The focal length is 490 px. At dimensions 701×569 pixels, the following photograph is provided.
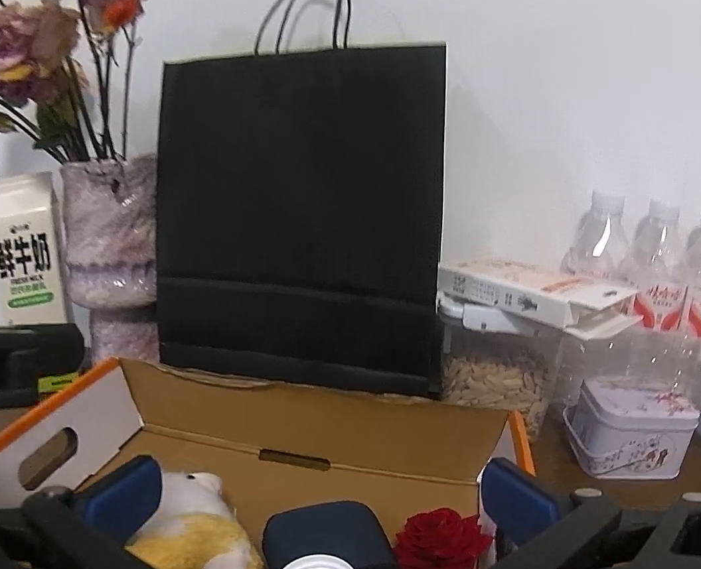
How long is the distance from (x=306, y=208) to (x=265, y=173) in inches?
1.83

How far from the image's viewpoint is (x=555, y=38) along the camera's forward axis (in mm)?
416

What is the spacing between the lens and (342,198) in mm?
387

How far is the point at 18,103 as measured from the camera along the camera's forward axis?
348 millimetres

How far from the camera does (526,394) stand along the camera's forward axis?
40.0 cm

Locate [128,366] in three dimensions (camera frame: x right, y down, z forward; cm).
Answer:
(-19.2, 6.8, 39.2)

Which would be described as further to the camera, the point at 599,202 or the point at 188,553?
the point at 599,202

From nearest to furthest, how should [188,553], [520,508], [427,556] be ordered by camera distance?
[520,508], [188,553], [427,556]

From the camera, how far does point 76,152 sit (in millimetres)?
427

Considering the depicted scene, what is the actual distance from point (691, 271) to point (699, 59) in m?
0.226

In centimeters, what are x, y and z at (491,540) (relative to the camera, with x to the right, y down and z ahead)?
(8.9, 15.4, 26.3)

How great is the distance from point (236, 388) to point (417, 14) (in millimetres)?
394

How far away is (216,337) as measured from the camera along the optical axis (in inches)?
17.40

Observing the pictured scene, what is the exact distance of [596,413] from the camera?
364 millimetres

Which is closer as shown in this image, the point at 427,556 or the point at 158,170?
the point at 427,556

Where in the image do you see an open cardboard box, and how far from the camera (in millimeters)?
[322, 430], 368 millimeters

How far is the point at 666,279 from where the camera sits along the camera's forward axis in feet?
1.352

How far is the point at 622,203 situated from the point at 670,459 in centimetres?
23.5
